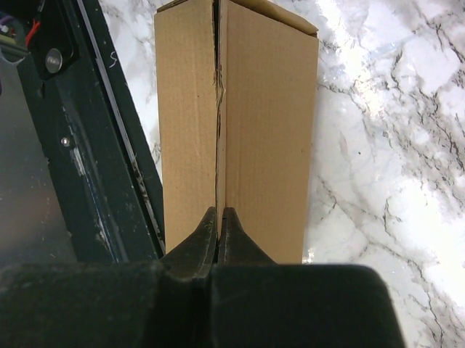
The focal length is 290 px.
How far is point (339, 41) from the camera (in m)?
0.228
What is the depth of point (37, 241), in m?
0.393
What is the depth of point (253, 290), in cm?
3.2
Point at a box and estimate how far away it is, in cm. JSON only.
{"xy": [236, 59], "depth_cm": 13.8}
